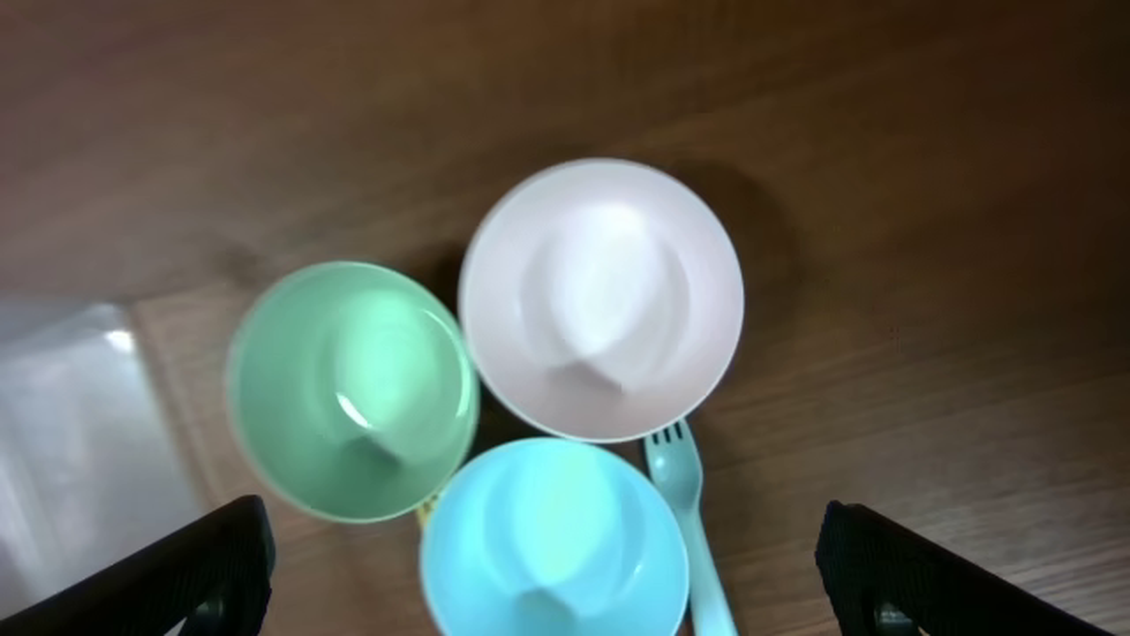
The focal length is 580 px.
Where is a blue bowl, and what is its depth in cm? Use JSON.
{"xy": [555, 550], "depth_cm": 29.9}
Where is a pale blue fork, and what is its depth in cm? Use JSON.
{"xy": [677, 483], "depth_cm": 28.8}
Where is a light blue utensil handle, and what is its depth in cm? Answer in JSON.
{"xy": [708, 603], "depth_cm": 28.7}
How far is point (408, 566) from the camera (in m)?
0.31
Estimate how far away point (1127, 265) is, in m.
0.26
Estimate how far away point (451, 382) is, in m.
0.30
